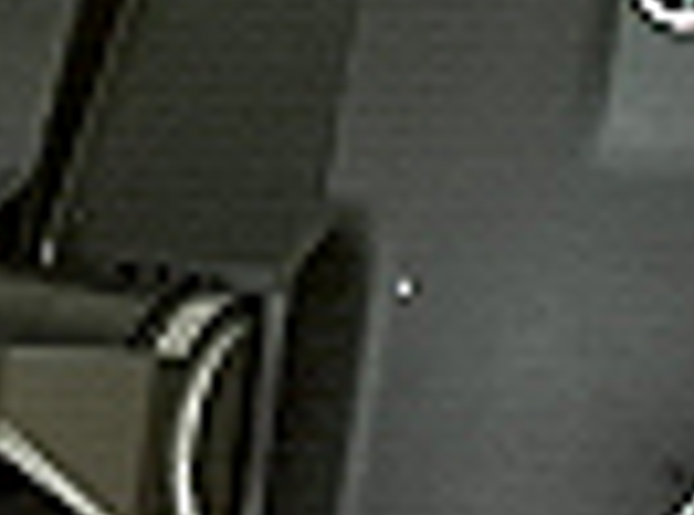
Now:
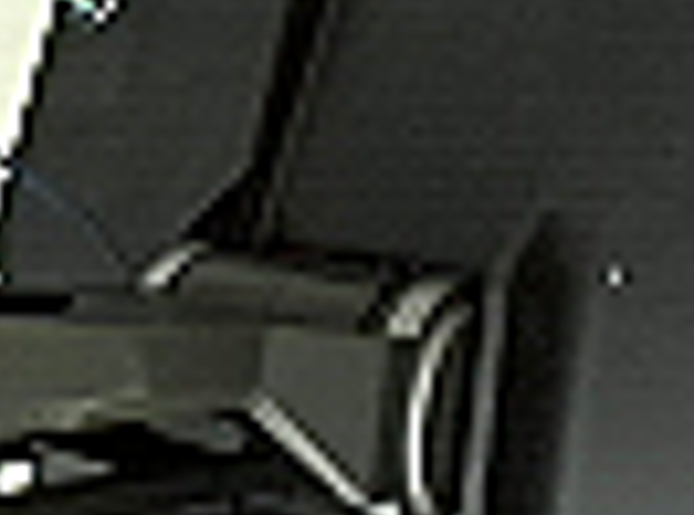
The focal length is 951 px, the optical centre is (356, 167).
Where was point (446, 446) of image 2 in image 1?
[225, 469]
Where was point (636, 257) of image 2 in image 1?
[423, 265]
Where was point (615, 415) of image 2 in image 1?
[398, 427]
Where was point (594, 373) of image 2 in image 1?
[378, 385]
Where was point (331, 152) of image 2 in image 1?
[118, 160]
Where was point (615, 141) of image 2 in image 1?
[400, 148]
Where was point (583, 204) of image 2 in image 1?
[368, 213]
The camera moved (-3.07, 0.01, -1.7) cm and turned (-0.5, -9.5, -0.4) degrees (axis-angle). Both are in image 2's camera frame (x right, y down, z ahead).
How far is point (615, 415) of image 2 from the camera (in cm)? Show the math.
Match in image 1: (398, 427)
Lens distortion: small
Corrected for the turn = (398, 427) rotated by (0.5, 9.5, 0.4) degrees = (557, 424)
Parallax in x = 557 - 615 = -58 px
Pixels from centre = 557 - 356 = 201 px
Depth = (focal length · move right - pixels from centre · move ahead) / parallax = (951 · (-3.07) - 201 · (-1.7)) / (-58) = (-2919.57 - (-341.7)) / (-58) = -2577.87 / (-58) = 44.4 cm
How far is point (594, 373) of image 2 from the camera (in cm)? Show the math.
Match in image 1: (378, 385)
Lens distortion: small
Corrected for the turn = (378, 385) rotated by (0.5, 9.5, 0.4) degrees = (536, 381)
Parallax in x = 536 - 594 = -58 px
Pixels from centre = 536 - 356 = 180 px
Depth = (focal length · move right - pixels from centre · move ahead) / parallax = (951 · (-3.07) - 180 · (-1.7)) / (-58) = (-2919.57 - (-306)) / (-58) = -2613.57 / (-58) = 45.1 cm
